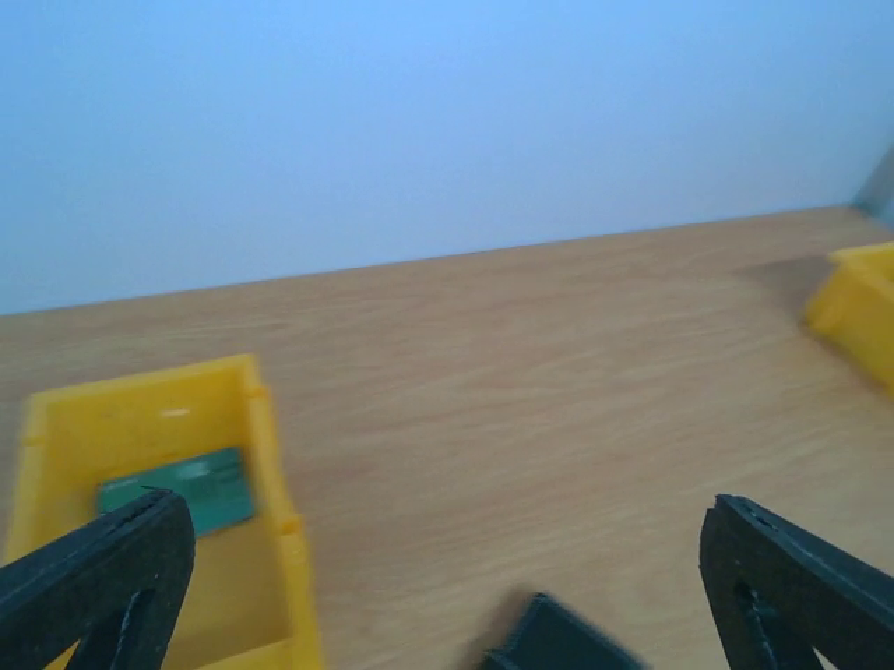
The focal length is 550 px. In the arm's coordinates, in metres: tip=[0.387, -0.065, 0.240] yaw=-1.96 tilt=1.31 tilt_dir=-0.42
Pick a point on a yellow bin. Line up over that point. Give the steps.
Yellow bin: at (91, 433)
Spot straight below the gripper: below the image
Gap right in the image ≈ -0.190 m
Gap up in the image ≈ 0.148 m
Image right, in the arm's axes = (cos(yaw), sin(yaw)) = (cos(-1.96), sin(-1.96)) = (-0.379, -0.925)
Image up, in the arm's axes = (-sin(yaw), cos(yaw)) = (0.925, -0.379)
Move = gap right * image right + gap up * image up = -0.190 * (-0.379, -0.925) + 0.148 * (0.925, -0.379) = (0.209, 0.120) m
Target = tip + move = (0.387, -0.065) + (0.209, 0.120) = (0.596, 0.055) m
Length of the move = sqrt(0.209^2 + 0.120^2) = 0.241 m
Lined up before the move (within 0.02 m)? 0.241 >= 0.02, so no
